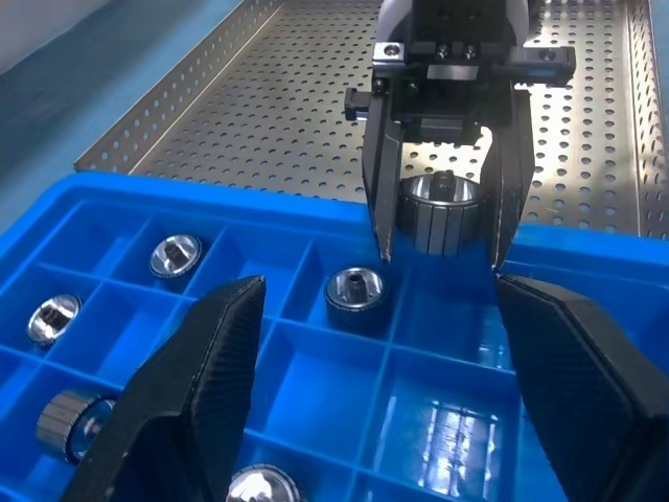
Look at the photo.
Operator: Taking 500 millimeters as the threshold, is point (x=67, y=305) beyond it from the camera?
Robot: no
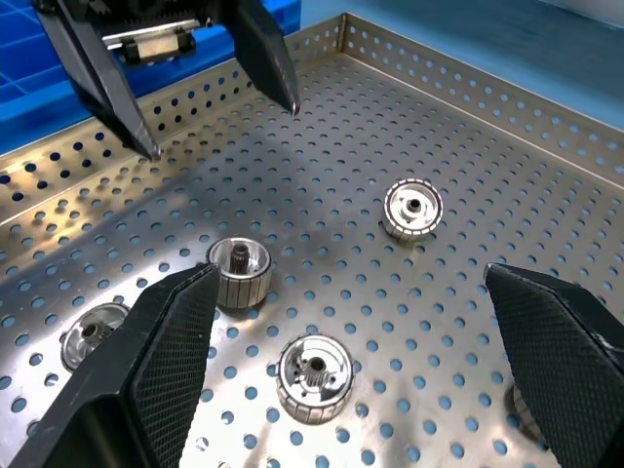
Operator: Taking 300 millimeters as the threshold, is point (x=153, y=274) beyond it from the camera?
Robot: no
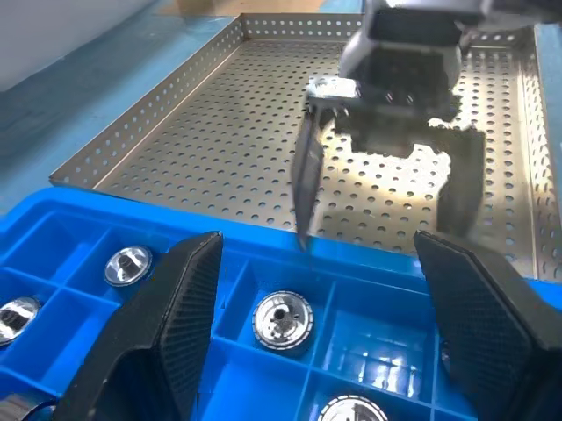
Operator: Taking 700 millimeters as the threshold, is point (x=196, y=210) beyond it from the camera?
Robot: no
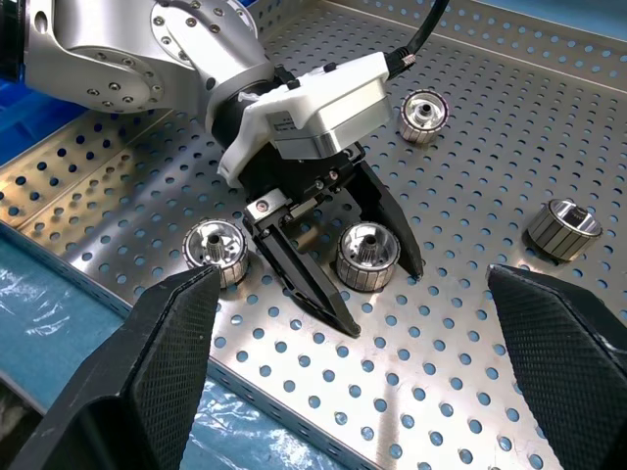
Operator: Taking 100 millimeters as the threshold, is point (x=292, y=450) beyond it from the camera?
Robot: yes
